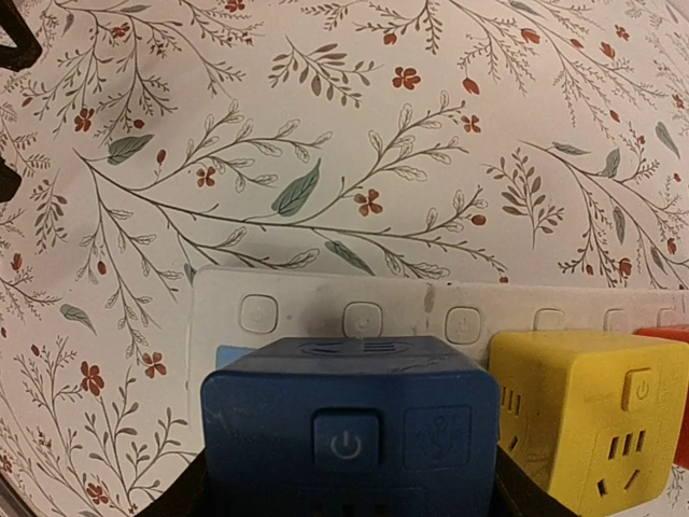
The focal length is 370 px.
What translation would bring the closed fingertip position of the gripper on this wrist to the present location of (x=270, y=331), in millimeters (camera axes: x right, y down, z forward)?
(-32, -23, 50)

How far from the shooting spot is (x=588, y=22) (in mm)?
205

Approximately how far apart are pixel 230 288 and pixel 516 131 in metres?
0.174

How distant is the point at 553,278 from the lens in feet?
0.583

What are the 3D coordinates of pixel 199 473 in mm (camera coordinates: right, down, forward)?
(-33, 48, 67)

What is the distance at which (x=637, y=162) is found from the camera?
0.620 ft

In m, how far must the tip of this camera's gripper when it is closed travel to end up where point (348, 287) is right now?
0.068

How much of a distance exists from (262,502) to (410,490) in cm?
3.0

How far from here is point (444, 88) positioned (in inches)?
7.56

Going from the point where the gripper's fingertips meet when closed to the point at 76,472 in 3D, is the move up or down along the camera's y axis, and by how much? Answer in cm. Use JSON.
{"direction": "down", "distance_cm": 8.1}

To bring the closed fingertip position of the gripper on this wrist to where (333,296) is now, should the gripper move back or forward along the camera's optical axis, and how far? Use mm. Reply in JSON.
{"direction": "forward", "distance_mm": 54}

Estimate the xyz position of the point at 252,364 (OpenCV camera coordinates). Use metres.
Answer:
(-0.020, 0.023, 0.075)

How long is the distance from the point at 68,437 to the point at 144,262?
0.126 m

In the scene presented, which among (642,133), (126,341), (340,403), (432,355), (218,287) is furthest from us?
(642,133)

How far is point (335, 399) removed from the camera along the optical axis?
6.4cm

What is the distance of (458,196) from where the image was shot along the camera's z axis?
0.601ft

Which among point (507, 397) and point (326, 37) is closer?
point (507, 397)

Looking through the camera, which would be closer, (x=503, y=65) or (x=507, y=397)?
(x=507, y=397)

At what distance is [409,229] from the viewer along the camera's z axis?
18.0 centimetres

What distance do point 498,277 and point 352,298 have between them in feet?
0.268

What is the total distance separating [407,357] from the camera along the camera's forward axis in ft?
0.278

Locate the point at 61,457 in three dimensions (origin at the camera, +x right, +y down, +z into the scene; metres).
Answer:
(-0.179, 0.126, 0.159)

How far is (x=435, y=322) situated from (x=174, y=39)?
233mm

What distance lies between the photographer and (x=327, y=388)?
65 millimetres

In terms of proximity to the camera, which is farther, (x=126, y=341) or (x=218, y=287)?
(x=126, y=341)

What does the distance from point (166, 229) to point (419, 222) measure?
0.132 m

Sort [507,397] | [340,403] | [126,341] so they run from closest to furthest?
[340,403], [507,397], [126,341]
